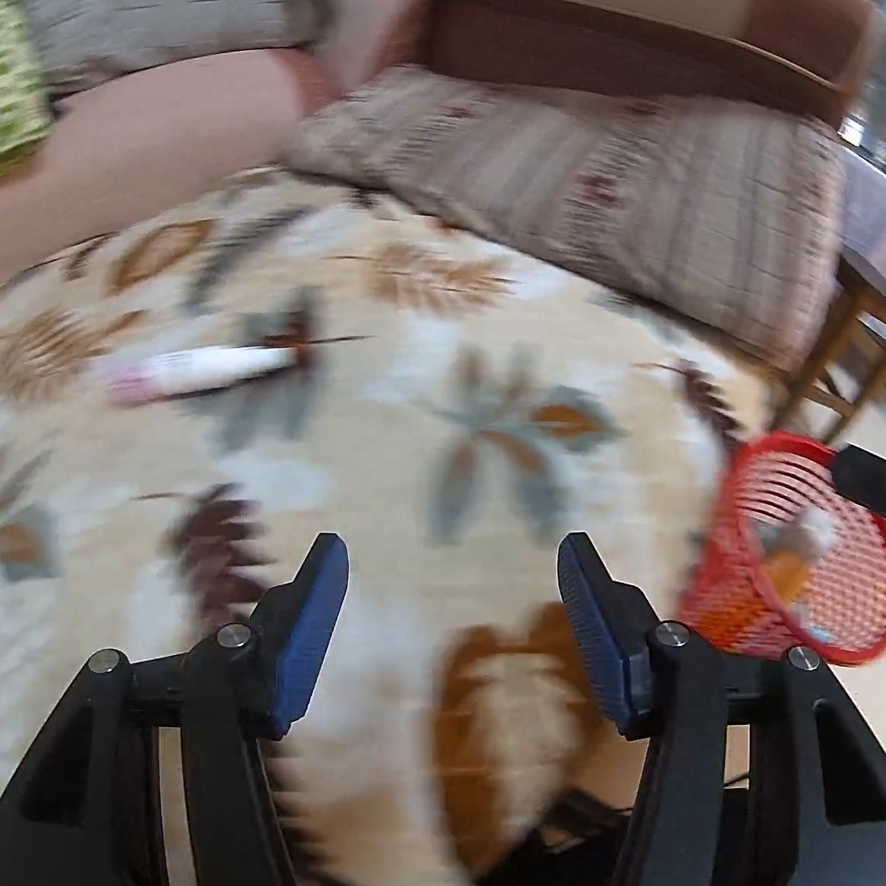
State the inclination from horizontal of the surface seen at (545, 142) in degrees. 25°
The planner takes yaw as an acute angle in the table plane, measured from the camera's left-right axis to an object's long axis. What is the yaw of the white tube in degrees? 14°
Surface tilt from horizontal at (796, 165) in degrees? 45°
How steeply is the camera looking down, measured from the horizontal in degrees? 50°
